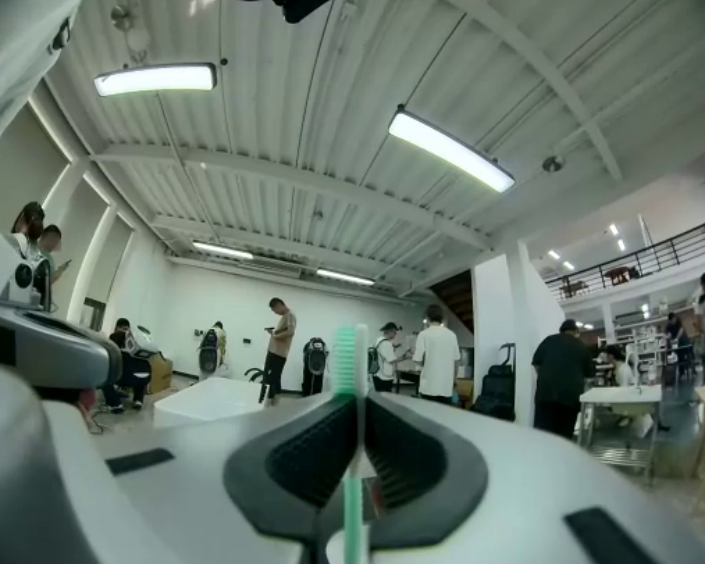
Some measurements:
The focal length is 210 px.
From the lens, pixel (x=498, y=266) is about 9 ft away.
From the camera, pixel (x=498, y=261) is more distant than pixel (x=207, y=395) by 4 ft.
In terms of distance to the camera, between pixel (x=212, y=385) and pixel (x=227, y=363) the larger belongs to pixel (x=227, y=363).
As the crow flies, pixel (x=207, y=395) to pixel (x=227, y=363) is 9 ft.
